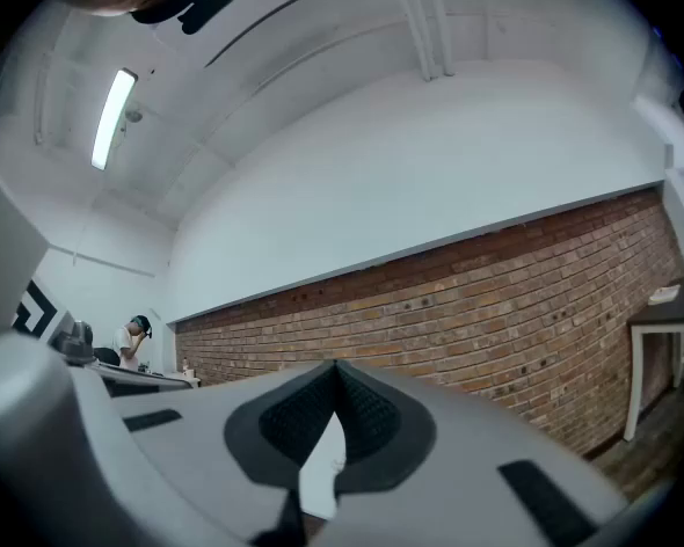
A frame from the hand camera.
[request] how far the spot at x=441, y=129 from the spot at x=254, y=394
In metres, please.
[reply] Estimated: 1.31 metres.
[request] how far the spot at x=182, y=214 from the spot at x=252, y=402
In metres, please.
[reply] Estimated: 3.63 metres.
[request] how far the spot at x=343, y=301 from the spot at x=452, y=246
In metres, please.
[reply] Estimated: 0.63 metres.
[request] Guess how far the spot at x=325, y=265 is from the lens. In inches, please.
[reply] Looks like 35 inches.
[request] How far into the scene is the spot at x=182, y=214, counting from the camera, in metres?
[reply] It's 2.27 metres away.
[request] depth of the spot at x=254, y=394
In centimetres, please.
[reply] Its depth is about 6 centimetres.
